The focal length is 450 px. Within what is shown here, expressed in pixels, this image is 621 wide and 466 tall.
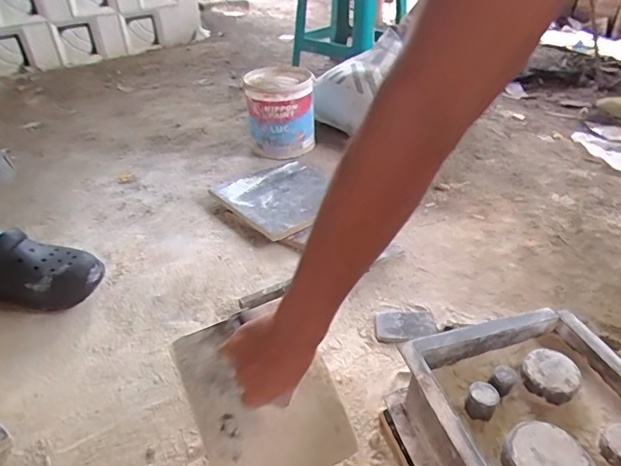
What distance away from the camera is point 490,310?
0.737 m

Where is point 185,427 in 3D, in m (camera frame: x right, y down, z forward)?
(-0.158, 0.246, 0.565)

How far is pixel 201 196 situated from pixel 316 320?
2.038ft

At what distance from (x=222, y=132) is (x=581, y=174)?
0.937 m

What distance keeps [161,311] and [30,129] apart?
0.824 m

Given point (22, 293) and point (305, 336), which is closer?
point (305, 336)

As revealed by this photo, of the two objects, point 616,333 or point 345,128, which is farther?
point 345,128

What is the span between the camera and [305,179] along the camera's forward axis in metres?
1.012

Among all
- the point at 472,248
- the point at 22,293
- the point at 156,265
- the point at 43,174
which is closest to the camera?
the point at 22,293

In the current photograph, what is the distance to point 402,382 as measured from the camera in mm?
620

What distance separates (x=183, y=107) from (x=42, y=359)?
93.1 centimetres

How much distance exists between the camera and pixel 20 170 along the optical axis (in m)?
1.002

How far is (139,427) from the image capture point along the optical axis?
0.559 metres

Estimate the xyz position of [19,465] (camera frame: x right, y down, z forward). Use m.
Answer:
(-0.330, 0.264, 0.506)

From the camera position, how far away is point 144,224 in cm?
88.4

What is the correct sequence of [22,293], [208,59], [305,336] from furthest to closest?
[208,59]
[22,293]
[305,336]

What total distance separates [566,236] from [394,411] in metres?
0.553

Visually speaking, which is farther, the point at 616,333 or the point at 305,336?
the point at 616,333

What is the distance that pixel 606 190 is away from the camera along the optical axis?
40.46 inches

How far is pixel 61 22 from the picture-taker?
150.9 cm

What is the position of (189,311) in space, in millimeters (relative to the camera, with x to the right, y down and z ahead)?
(-194, 125, 713)

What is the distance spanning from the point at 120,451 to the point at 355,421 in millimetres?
288

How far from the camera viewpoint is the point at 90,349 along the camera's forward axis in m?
0.642
